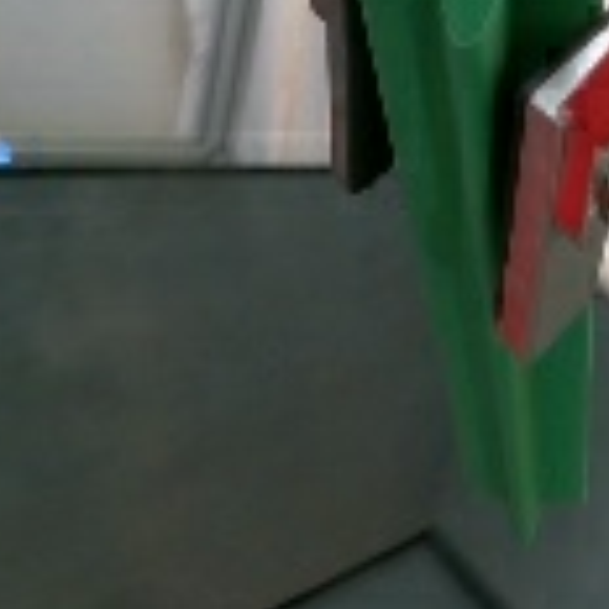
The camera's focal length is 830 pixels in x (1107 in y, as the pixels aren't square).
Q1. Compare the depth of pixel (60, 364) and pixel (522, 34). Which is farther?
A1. pixel (60, 364)

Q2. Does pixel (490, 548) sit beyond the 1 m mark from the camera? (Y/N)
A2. N

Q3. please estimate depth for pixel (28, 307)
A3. about 0.446 m

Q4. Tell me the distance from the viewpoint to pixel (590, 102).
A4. about 0.106 m

